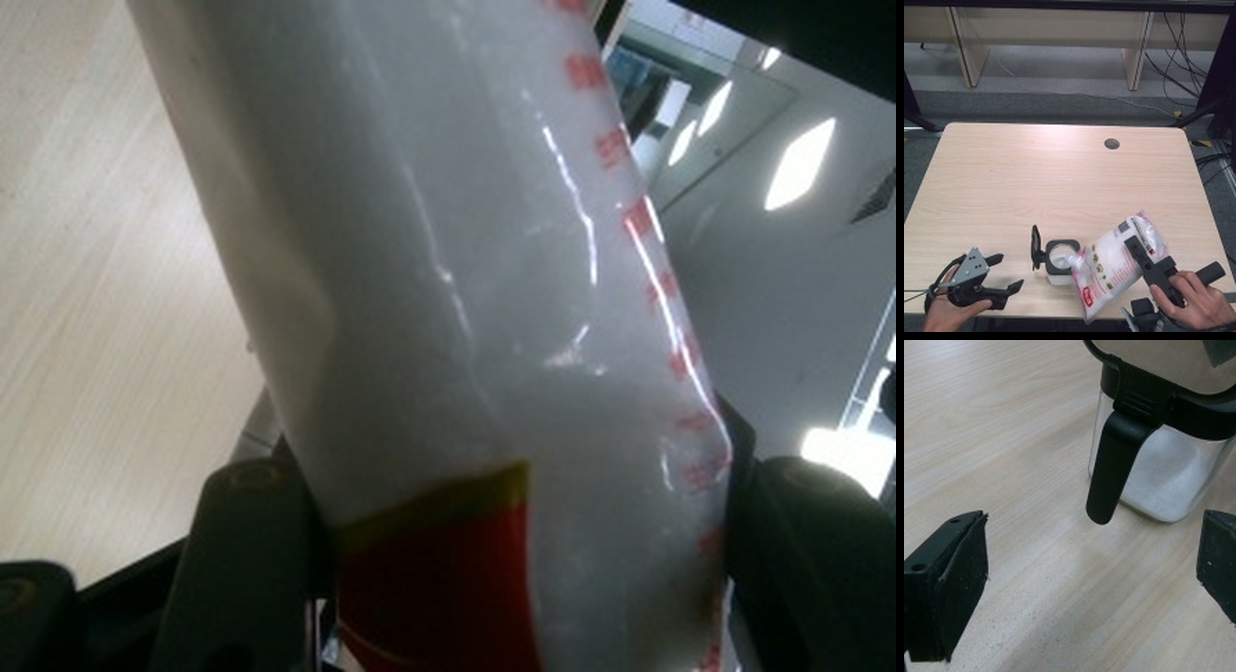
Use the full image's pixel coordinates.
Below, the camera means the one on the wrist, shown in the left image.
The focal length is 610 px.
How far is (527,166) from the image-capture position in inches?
2.50

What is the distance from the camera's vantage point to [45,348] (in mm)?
275

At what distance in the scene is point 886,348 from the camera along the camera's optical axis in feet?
8.457

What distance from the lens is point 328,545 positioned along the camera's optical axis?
2.82 inches

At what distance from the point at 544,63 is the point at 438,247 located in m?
0.022

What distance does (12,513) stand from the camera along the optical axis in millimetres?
297

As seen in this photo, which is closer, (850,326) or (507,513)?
(507,513)

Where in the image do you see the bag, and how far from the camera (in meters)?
[463,337], 0.064 meters

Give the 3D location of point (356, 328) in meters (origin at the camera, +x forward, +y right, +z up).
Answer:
(0.064, -0.010, 0.001)

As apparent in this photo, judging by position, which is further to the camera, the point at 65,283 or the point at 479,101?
the point at 65,283

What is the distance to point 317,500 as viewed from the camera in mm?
73

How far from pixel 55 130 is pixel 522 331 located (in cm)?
24.4

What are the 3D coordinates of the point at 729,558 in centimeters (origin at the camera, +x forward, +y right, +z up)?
(7.3, 3.3, -2.6)

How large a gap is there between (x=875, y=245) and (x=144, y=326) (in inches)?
124.52

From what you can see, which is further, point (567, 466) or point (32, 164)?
point (32, 164)

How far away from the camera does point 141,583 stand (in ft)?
0.226

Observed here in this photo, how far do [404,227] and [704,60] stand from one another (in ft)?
13.264

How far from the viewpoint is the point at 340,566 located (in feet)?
0.234
